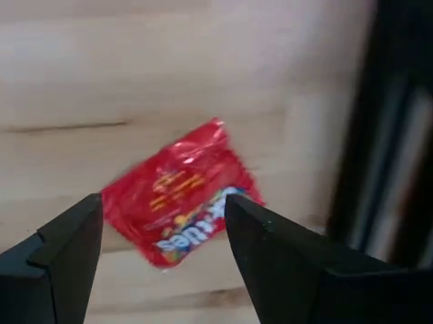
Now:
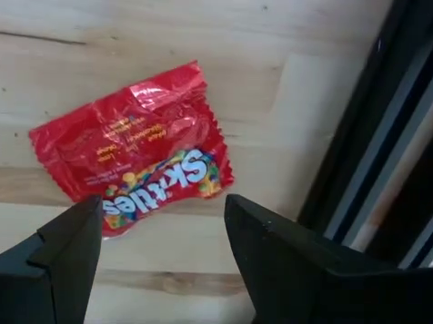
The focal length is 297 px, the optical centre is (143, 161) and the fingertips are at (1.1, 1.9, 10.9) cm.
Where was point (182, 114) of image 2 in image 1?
[214, 162]
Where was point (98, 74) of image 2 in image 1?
[141, 144]
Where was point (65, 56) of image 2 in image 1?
[114, 135]
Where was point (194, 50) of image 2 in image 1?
[212, 110]
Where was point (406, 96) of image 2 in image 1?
[395, 110]
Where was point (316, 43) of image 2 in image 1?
[306, 84]
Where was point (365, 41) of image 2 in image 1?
[348, 74]
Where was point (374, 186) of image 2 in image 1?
[386, 184]
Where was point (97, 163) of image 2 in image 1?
[152, 212]
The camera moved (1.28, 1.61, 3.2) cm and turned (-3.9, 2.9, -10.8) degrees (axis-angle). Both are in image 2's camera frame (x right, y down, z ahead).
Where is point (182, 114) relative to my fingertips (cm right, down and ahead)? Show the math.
In image 1: (214, 162)
Lens distortion: small
Without the rotation = (214, 162) rotated by (3.9, -2.9, 10.8) degrees = (199, 154)
Parallax in y = 154 − 114 = 40 px
Pixels from centre = 154 − 161 = -7 px
Depth = (focal length × move down − pixels from centre × move ahead) ÷ parallax = (297 × 1.61 − (-7) × 3.2) ÷ 40 = (478.17 − (-22.4)) ÷ 40 = 500.57 ÷ 40 = 12.5 cm
Right of the camera = (x − centre x) × depth ÷ focal length = (182 − 143) × 12.5 ÷ 297 = 1.6 cm
Down from the camera = (y − centre y) × depth ÷ focal length = (114 − 161) × 12.5 ÷ 297 = -2.0 cm
From the fingertips = (right, down, depth) − fingertips = (1.6, -2.0, 12.5) − (1.1, 1.9, 10.9) = (0.5, -3.9, 1.6) cm
Is that point where the fingertips would close? no
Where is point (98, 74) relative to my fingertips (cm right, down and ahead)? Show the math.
In image 1: (141, 144)
Lens distortion: small
Without the rotation = (141, 144) rotated by (3.9, -2.9, 10.8) degrees = (131, 122)
Parallax in y = 122 − 74 = 48 px
Pixels from centre = 122 − 161 = -39 px
Depth = (focal length × move down − pixels from centre × move ahead) ÷ parallax = (297 × 1.61 − (-39) × 3.2) ÷ 48 = (478.17 − (-124.8)) ÷ 48 = 602.97 ÷ 48 = 12.6 cm
Right of the camera = (x − centre x) × depth ÷ focal length = (98 − 143) × 12.6 ÷ 297 = -1.9 cm
Down from the camera = (y − centre y) × depth ÷ focal length = (74 − 161) × 12.6 ÷ 297 = -3.7 cm
From the fingertips = (right, down, depth) − fingertips = (-1.9, -3.7, 12.6) − (1.1, 1.9, 10.9) = (-3.0, -5.6, 1.7) cm
Is that point where the fingertips would close? no
